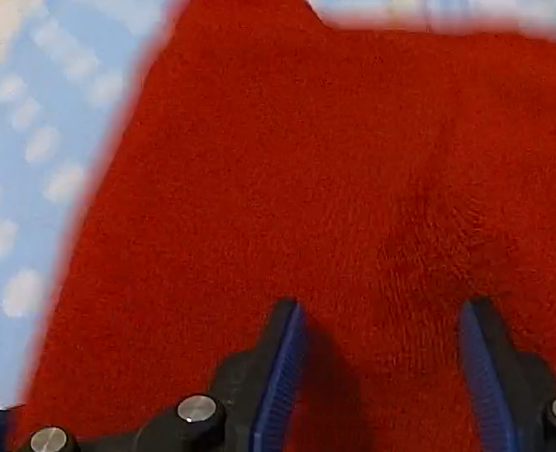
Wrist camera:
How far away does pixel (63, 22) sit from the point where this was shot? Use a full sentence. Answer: By my estimate, pixel (63, 22) is 420 millimeters from the camera.
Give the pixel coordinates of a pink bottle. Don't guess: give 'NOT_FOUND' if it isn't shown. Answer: NOT_FOUND
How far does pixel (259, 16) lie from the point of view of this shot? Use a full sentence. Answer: In this image, the depth of pixel (259, 16) is roughly 220 millimeters.
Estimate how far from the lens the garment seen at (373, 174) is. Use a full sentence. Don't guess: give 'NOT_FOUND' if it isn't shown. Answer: In this image, the depth of the garment seen at (373, 174) is roughly 160 millimeters.
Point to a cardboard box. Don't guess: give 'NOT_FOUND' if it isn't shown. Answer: NOT_FOUND
